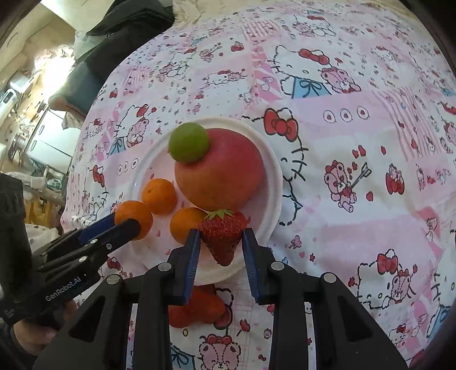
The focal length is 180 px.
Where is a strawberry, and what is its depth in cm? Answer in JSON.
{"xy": [222, 226], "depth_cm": 11.6}
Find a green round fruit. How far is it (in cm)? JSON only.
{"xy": [189, 141], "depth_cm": 12.3}
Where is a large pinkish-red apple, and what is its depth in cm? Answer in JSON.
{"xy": [227, 176], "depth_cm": 13.5}
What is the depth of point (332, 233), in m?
0.126
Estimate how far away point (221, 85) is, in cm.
23.8
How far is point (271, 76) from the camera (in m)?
0.194
